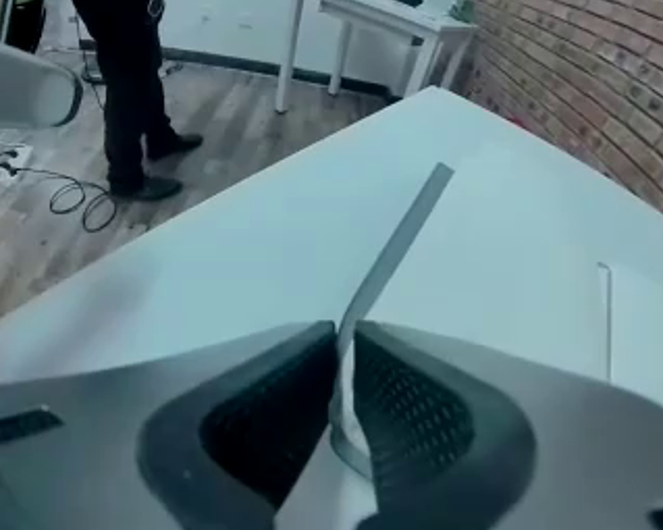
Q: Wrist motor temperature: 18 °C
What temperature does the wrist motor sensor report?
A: The wrist motor sensor reports 18 °C.
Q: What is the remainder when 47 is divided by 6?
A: The remainder is 5.
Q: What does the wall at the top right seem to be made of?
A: Brick
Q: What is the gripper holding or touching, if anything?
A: A thin, flat grey strip
Q: How far would I have to move to get from the point at (400, 248) to the point at (597, 75) in a straight line? Reply in plain English.
A: Around 97.9 centimetres, point to point.
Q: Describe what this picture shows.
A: A two-jawed gripper is over a white table with a thin grey strip between its jaws, while a person in dark trousers stands on a wooden floor in the background.
